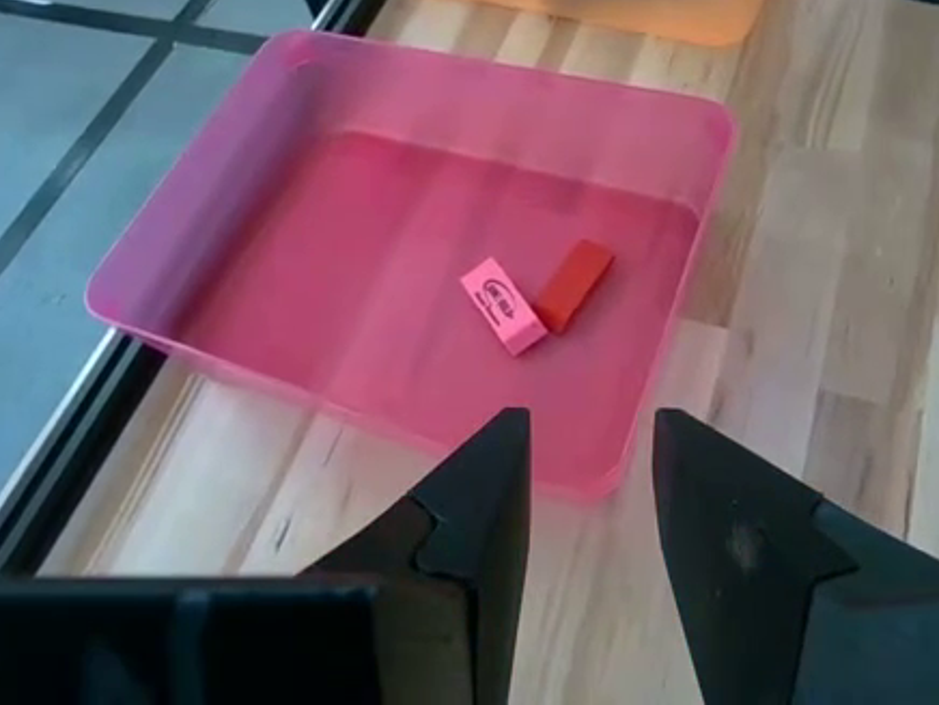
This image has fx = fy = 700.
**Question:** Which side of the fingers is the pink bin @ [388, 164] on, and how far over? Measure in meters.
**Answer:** left: 0.100

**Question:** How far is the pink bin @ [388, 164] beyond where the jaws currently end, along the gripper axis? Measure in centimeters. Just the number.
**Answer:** 32.2

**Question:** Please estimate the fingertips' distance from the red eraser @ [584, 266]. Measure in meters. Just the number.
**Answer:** 0.246

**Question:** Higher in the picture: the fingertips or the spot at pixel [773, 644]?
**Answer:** The fingertips.

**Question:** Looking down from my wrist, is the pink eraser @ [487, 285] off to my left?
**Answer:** Yep.

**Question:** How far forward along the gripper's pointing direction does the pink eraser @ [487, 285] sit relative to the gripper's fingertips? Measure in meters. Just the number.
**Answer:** 0.240

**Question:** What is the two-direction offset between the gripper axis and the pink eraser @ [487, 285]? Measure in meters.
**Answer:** left: 0.037 / down: 0.047

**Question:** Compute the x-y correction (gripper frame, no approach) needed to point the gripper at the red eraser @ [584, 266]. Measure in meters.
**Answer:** right: 0.012 / down: 0.037

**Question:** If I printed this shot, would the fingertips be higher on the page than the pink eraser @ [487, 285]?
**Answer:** Nope.

